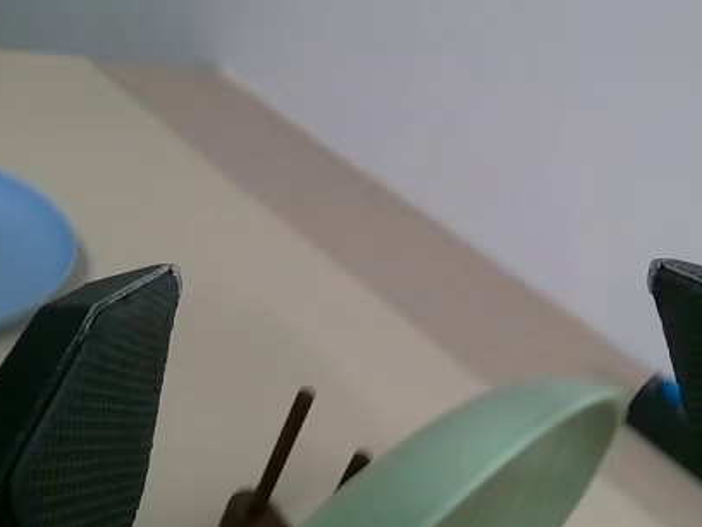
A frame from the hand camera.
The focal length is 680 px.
The spot at pixel <477, 224> is at a depth of 73.1 centimetres.
The distance from the spot at pixel <477, 224> to the spot at pixel <250, 188> is 24.5 centimetres.
Judging by eye, the spot at pixel <456, 469> is 13.4 centimetres from the camera.
From the viewpoint of this photo, the spot at pixel <102, 403> is 7.4 centimetres away.
